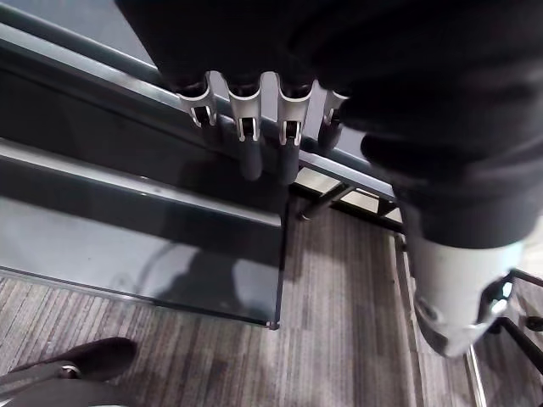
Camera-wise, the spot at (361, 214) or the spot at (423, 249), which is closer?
The spot at (423, 249)
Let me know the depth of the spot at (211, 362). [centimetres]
52.8 cm
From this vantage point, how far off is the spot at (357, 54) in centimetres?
5.4 cm
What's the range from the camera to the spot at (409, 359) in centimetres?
70.7 cm
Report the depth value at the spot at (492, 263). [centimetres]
7.3 cm
